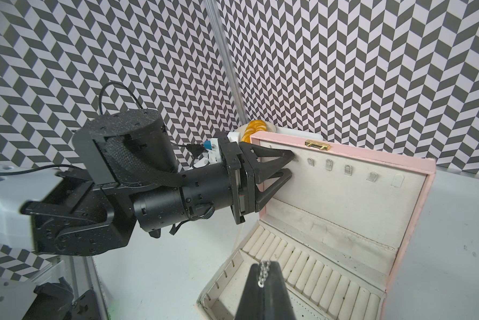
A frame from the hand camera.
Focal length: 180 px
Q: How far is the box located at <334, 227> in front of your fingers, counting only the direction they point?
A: ~0.150 m
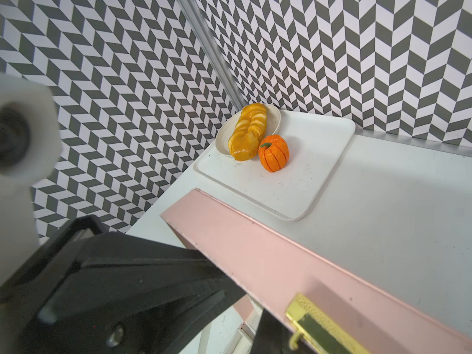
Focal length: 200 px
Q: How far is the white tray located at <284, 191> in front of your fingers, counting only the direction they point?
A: ~0.288 m
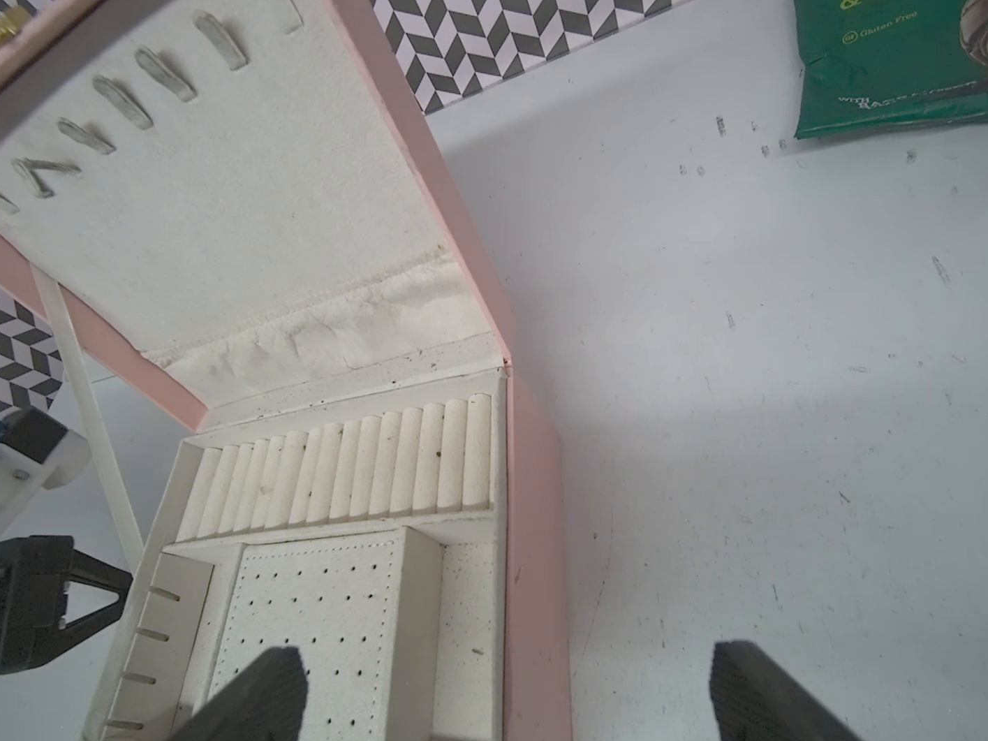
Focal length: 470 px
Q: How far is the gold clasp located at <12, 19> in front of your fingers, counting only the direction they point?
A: ~0.122 m
